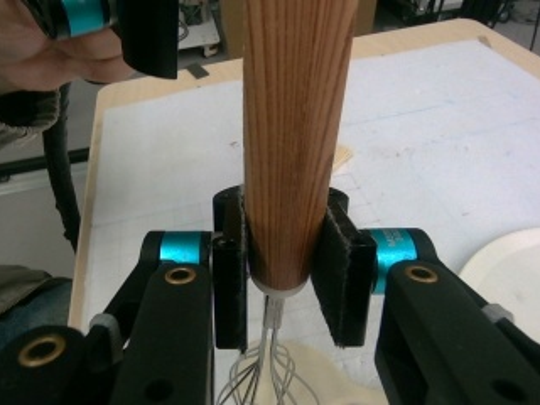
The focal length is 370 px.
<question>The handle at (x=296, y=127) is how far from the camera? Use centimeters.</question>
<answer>approximately 7.5cm</answer>
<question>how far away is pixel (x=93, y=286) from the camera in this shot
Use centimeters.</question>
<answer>approximately 27.3cm</answer>
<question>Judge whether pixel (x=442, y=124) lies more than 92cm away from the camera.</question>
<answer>no</answer>
